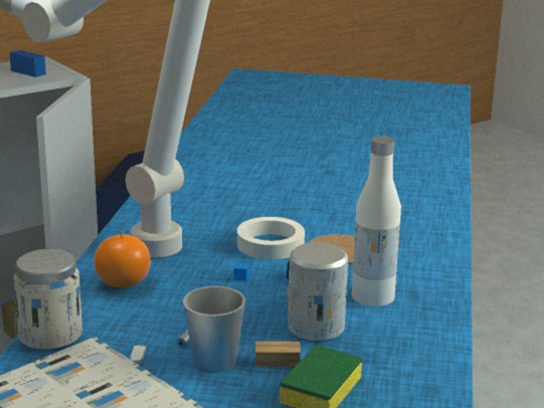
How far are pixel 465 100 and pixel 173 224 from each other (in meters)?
0.98

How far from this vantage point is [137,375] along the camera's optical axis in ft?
3.95

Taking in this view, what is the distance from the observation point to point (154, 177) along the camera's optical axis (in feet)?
4.81

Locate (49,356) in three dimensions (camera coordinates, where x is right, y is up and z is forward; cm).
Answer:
(-26.6, -18.3, 124.0)

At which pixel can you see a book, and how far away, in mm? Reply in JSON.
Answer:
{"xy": [93, 396], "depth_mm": 1163}

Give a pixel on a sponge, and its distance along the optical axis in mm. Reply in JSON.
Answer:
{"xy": [321, 380], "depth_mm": 1169}

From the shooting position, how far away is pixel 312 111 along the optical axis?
2.19 meters

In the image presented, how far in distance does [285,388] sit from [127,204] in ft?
2.07

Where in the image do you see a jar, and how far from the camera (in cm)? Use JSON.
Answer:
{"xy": [47, 299], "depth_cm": 124.4}

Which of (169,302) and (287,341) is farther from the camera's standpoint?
(169,302)

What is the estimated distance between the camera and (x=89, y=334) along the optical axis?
131.5cm

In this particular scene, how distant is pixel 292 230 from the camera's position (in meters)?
1.58

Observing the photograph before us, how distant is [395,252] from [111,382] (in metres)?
0.42

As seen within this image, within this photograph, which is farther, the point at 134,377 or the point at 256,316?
the point at 256,316

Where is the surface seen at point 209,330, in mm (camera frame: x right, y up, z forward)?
(-73, -148, 1201)

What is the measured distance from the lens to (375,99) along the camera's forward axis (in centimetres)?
227.7

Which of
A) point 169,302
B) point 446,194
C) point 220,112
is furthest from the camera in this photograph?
point 220,112

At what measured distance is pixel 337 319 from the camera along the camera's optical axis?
129.7 cm

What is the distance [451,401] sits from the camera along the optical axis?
1.18 m

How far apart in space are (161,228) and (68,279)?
0.28m
